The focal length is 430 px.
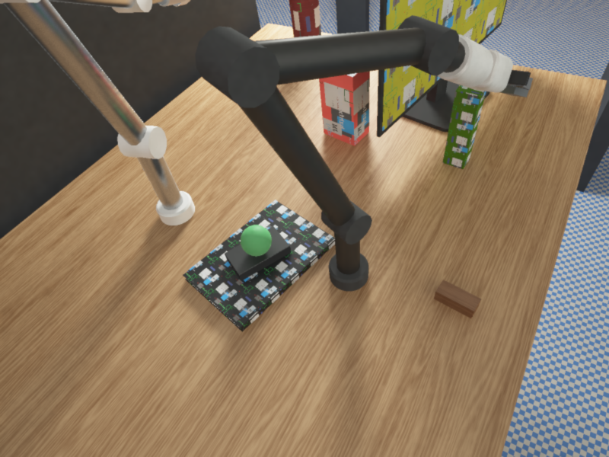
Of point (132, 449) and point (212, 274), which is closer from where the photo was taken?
point (132, 449)

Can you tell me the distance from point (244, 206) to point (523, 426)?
48.00 inches

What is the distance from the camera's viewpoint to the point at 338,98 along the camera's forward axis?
95.0 cm

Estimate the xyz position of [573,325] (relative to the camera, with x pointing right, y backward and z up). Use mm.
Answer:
(1027, -1625, -370)

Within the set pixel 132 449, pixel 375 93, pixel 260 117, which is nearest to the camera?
pixel 260 117

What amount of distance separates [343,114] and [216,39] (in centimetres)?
62.6

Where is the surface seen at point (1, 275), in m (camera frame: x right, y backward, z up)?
(-0.623, -0.877, -0.096)

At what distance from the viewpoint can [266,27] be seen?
1.48 m

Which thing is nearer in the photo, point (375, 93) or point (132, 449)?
point (132, 449)

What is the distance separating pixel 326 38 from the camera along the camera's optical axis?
1.402 ft

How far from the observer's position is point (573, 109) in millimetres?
1020

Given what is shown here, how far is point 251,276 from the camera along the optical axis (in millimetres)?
789

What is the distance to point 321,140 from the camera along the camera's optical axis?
3.433 feet

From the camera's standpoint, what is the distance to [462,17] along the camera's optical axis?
0.95m

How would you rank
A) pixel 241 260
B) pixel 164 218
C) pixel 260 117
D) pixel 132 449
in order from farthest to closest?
1. pixel 164 218
2. pixel 241 260
3. pixel 132 449
4. pixel 260 117

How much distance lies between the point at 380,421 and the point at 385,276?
0.823 feet

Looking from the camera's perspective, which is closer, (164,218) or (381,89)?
(381,89)

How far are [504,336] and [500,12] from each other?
0.88 metres

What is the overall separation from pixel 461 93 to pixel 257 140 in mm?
495

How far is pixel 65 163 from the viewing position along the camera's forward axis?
1069 millimetres

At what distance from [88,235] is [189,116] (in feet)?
1.44

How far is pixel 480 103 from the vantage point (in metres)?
0.82

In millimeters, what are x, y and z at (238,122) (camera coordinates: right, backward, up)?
(-175, -1134, 283)
